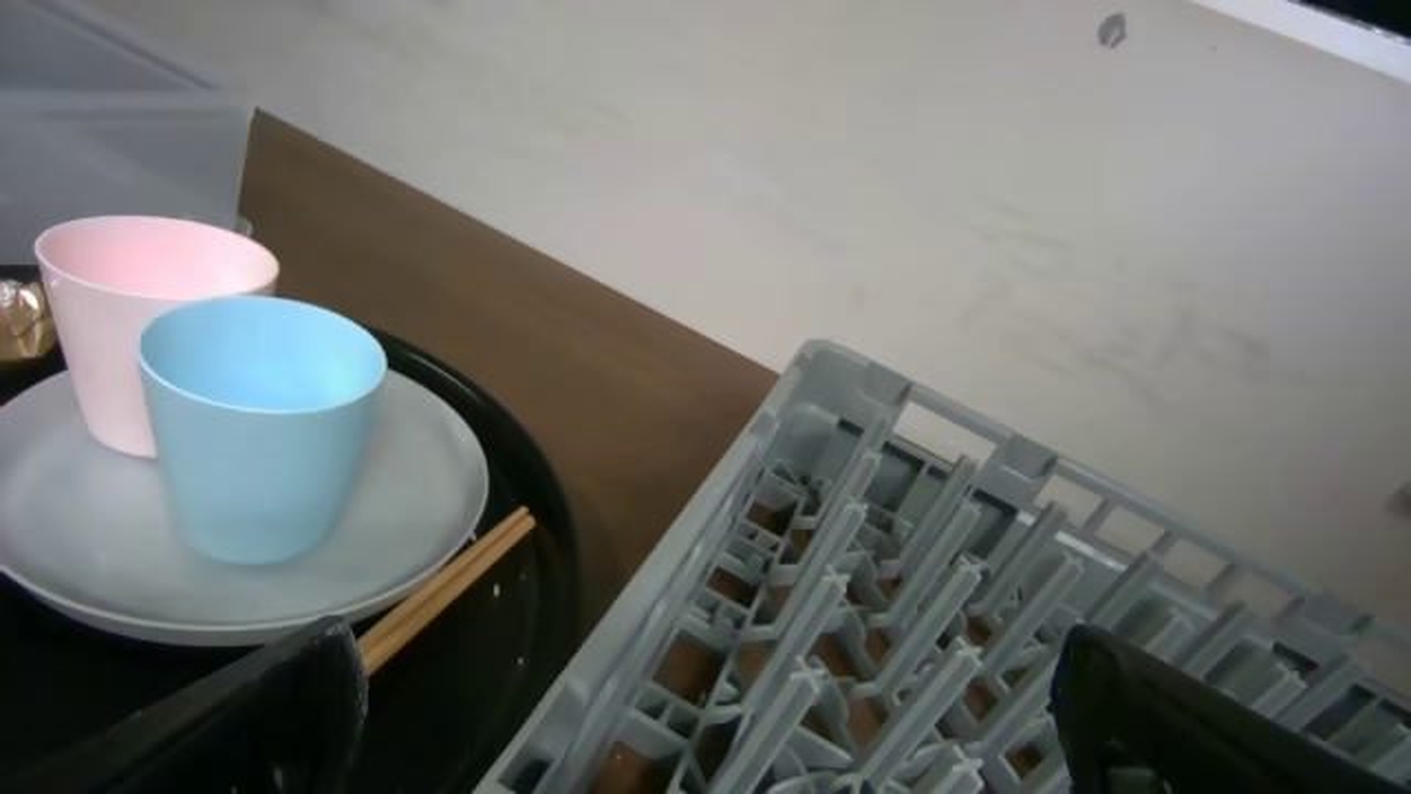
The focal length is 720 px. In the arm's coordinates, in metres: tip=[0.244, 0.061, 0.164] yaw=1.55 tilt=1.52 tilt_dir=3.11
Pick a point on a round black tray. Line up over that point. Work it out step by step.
Round black tray: pixel (457, 691)
Going straight down, the gripper lands: below the picture
Offset right in the picture ≈ -0.034 m
Offset up in the picture ≈ 0.119 m
Picture right, in the arm's axes = (cos(yaw), sin(yaw)) = (cos(1.55), sin(1.55)) = (0.021, 1.000)
Picture up, in the arm's axes = (-sin(yaw), cos(yaw)) = (-1.000, 0.021)
Move = offset right × picture right + offset up × picture up = -0.034 × (0.021, 1.000) + 0.119 × (-1.000, 0.021) = (-0.120, -0.032) m
Target = tip + move = (0.244, 0.061) + (-0.120, -0.032) = (0.124, 0.029) m
Distance to move = √((-0.120)² + (-0.032)²) = 0.124 m
Already lined up (within 0.02 m)? 0.124 ≥ 0.02, so no
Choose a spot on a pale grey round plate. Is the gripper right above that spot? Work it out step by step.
Pale grey round plate: pixel (95, 552)
Going straight down, the gripper lands: below the picture
Offset right in the picture ≈ -0.177 m
Offset up in the picture ≈ 0.135 m
Picture right, in the arm's axes = (cos(yaw), sin(yaw)) = (cos(1.55), sin(1.55)) = (0.021, 1.000)
Picture up, in the arm's axes = (-sin(yaw), cos(yaw)) = (-1.000, 0.021)
Move = offset right × picture right + offset up × picture up = -0.177 × (0.021, 1.000) + 0.135 × (-1.000, 0.021) = (-0.139, -0.174) m
Target = tip + move = (0.244, 0.061) + (-0.139, -0.174) = (0.105, -0.113) m
Distance to move = √((-0.139)² + (-0.174)²) = 0.223 m
Lined up (within 0.02 m)? 0.223 ≥ 0.02, so no
